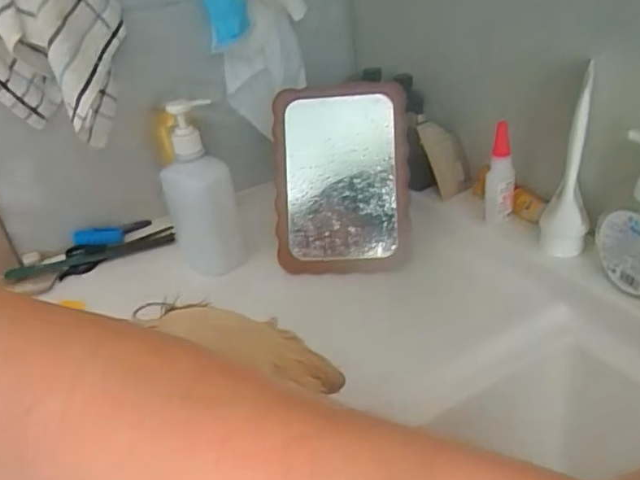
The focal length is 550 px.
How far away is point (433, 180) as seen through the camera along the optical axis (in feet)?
2.362

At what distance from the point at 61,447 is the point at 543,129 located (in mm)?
554

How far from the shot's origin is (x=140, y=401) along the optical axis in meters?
0.191

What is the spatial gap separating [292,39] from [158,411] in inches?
25.83

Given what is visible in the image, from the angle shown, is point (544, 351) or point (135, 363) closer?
point (135, 363)

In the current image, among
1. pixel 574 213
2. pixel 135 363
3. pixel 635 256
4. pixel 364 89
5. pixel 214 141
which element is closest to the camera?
pixel 135 363

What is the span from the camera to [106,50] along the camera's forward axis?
0.606 meters

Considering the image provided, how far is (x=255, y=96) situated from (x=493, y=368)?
19.61 inches

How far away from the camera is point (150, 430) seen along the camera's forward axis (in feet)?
0.610

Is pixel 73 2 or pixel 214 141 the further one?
pixel 214 141

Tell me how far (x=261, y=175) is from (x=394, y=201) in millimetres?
281

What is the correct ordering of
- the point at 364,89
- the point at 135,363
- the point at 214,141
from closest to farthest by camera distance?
the point at 135,363
the point at 364,89
the point at 214,141

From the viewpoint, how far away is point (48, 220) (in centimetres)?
86.2

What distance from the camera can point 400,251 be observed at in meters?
0.623

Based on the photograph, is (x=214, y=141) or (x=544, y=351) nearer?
(x=544, y=351)

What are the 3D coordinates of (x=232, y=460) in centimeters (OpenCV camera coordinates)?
(-2.9, 7.3, 18.1)

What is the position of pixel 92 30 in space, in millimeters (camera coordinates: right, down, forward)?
(-245, -225, 589)

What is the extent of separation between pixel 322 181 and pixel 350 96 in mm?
101

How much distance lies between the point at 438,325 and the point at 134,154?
0.444 metres

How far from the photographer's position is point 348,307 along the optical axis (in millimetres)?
582

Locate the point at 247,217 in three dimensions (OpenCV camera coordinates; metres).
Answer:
(-0.111, -0.035, 0.845)

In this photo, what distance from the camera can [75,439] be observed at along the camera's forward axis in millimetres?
193

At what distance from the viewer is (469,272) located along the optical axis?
588 millimetres
